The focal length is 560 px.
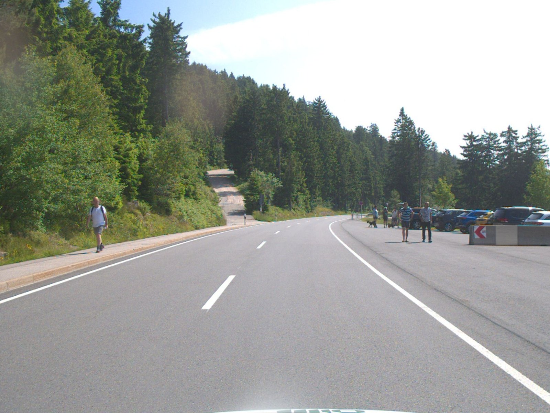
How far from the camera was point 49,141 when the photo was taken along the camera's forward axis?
18.7 meters

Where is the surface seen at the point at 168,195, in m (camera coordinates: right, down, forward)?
(-8.39, -0.84, 44.23)

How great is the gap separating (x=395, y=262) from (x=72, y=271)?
27.5 feet

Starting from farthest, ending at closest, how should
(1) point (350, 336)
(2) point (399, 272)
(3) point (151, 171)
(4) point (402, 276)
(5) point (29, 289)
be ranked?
(3) point (151, 171) > (2) point (399, 272) > (4) point (402, 276) > (5) point (29, 289) > (1) point (350, 336)

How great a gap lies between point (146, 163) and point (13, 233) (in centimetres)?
2014

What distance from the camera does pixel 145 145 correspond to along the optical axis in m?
44.0

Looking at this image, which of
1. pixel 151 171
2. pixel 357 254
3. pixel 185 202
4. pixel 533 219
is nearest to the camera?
pixel 357 254

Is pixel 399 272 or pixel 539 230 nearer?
pixel 399 272

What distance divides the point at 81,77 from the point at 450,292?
19819 millimetres

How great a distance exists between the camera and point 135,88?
1468 inches

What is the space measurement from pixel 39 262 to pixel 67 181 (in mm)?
5095

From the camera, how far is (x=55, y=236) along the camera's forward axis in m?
20.7

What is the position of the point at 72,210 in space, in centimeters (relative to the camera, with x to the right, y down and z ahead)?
(-820, 15, 2277)

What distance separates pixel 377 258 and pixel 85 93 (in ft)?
50.4

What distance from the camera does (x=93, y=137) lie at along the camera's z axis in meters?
22.7

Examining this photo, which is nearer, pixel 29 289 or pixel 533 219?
pixel 29 289

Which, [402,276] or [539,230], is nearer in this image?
[402,276]

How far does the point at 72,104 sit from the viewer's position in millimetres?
23445

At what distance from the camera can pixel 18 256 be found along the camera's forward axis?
1649cm

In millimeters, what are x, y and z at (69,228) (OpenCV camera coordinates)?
(-8230, 842, 22529)

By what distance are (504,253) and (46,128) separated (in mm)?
15951

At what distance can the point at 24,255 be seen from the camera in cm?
1656

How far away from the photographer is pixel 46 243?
62.8 feet
